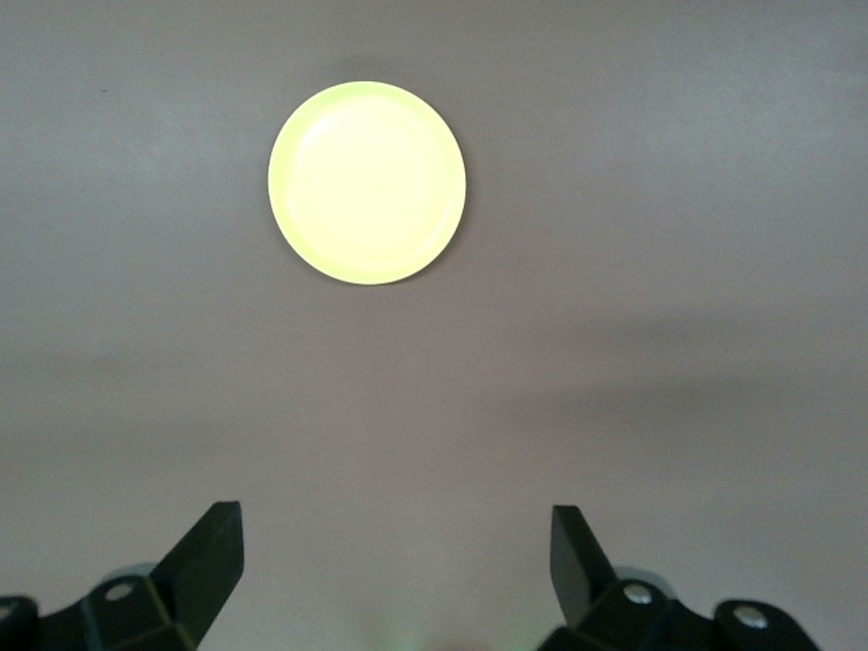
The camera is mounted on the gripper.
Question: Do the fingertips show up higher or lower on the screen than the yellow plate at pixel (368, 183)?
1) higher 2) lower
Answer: 2

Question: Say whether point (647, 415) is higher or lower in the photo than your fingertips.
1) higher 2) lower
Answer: 1

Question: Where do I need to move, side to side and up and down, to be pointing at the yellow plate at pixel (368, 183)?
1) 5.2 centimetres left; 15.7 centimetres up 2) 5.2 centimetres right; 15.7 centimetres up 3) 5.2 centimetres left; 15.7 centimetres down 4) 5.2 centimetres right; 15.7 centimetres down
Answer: 1

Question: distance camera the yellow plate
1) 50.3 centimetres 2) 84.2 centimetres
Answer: 1

